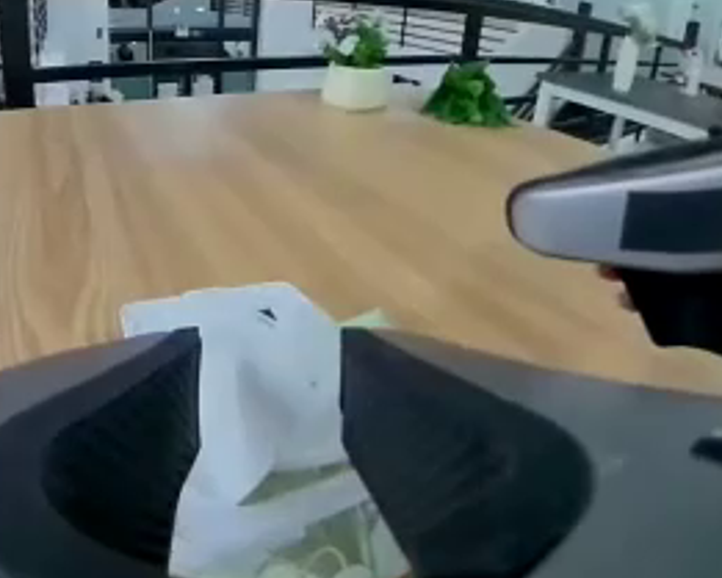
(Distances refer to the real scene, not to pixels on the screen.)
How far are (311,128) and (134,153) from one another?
268mm

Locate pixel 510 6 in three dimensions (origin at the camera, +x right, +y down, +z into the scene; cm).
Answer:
(60.0, -96.1, 128.6)

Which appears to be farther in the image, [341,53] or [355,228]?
[341,53]

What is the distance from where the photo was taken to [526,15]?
136.8cm

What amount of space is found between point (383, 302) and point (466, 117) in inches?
20.96

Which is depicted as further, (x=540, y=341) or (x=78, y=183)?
(x=78, y=183)

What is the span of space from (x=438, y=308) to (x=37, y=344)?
0.261m

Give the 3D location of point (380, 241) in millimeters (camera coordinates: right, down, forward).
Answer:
(17, -40, 372)

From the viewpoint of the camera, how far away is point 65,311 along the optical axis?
0.776ft

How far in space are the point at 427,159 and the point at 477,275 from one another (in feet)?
0.836

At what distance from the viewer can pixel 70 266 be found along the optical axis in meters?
0.267

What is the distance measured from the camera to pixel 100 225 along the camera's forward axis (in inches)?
12.28

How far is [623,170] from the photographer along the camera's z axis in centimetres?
12.8

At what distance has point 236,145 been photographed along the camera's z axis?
0.493 m

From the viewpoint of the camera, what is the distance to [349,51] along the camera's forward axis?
619mm

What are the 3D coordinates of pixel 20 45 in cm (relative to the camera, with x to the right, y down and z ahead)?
(-64.8, -42.0, 53.2)

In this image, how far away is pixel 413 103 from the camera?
777 millimetres

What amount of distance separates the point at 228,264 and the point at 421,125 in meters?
0.480

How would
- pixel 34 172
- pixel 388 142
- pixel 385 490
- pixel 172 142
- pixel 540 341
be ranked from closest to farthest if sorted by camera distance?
pixel 385 490
pixel 540 341
pixel 34 172
pixel 172 142
pixel 388 142

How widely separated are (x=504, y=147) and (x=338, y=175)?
318mm

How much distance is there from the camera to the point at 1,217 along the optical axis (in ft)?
0.937

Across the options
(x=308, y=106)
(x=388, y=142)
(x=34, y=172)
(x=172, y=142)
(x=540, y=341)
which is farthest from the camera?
(x=308, y=106)
